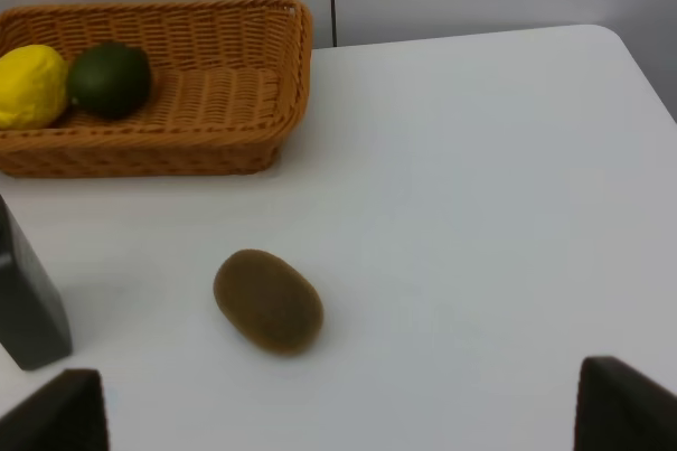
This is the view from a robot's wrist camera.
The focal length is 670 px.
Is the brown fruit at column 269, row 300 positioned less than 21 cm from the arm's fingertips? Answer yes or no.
No.
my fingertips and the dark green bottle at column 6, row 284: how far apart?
31.7 cm.
